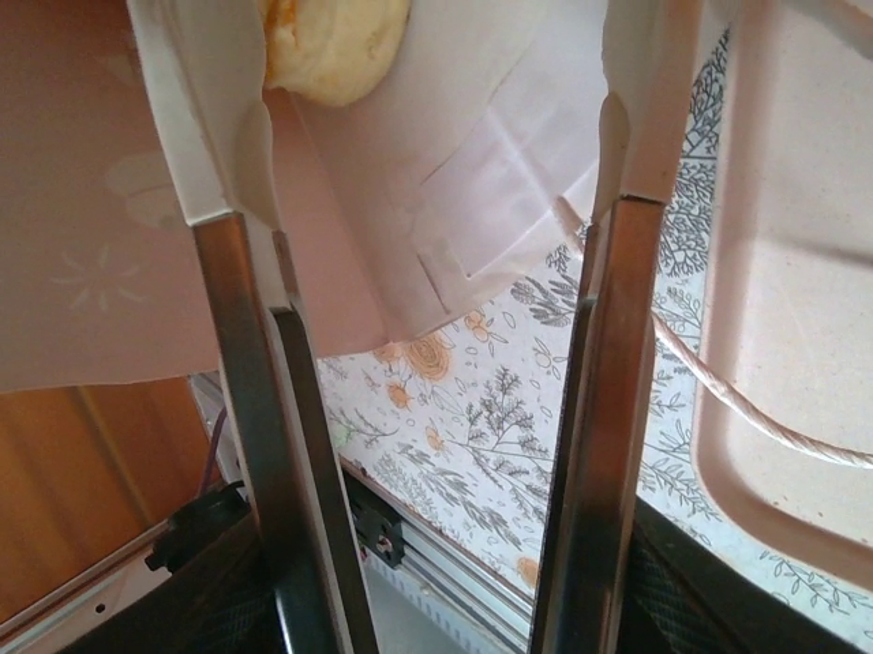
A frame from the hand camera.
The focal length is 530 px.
Which vertical way does the arm shift, in its camera's picture, to aim straight at the tray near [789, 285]? Reply in plain English.
Aiming the end effector at the tray requires, in the camera image, a move up.
Which way is the tray from the fingertips, left or right, and how far (mm)? Reply in plain English.
The arm's lateral step to align the jaws with the tray is 102 millimeters right.
How much more forward travel do the fingers need to be level with the tray (mm)? Reply in plain English.
The forward offset of the tray from the gripper's fingertips along the gripper's axis is 75 millimeters.
